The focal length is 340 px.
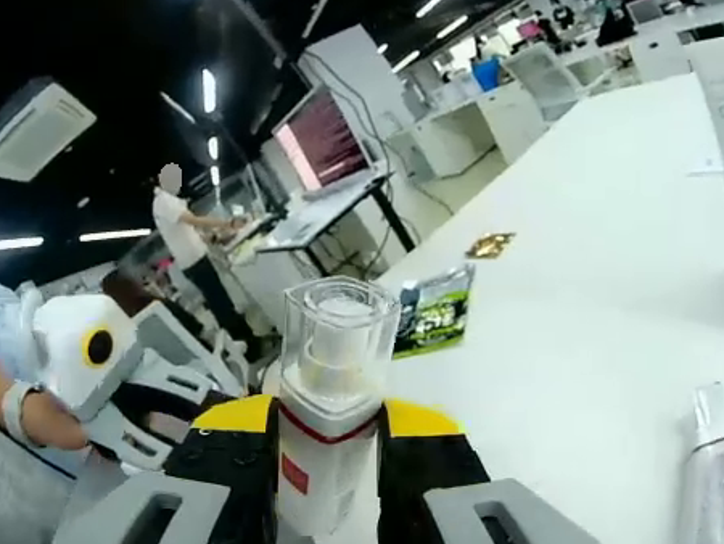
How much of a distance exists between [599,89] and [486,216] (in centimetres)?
158.4

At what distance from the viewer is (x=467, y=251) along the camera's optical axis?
0.49 m

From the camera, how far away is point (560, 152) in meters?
0.59

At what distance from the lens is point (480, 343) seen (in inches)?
12.63

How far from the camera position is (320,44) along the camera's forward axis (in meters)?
3.88

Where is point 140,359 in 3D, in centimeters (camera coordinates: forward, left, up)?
(19.6, 15.2, -6.5)

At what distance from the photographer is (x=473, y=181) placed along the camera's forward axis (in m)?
3.08

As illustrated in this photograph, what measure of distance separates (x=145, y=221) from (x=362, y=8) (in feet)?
14.57

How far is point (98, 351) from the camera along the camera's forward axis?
14.9 cm

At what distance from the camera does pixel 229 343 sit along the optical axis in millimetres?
1520

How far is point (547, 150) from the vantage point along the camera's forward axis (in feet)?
2.12

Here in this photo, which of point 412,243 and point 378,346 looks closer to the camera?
point 378,346

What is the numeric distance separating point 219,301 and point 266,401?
2.37 metres

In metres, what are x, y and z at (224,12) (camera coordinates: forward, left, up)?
(0.484, 0.260, 0.511)

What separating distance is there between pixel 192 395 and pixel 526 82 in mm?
2118

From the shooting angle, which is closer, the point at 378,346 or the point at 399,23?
the point at 378,346

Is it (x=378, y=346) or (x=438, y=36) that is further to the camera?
(x=438, y=36)

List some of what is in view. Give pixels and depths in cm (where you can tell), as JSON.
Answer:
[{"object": "white table", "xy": [594, 324], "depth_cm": 24.5}, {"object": "clear-capped pump bottle", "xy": [333, 388]}, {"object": "small clear tube", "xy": [700, 485]}]
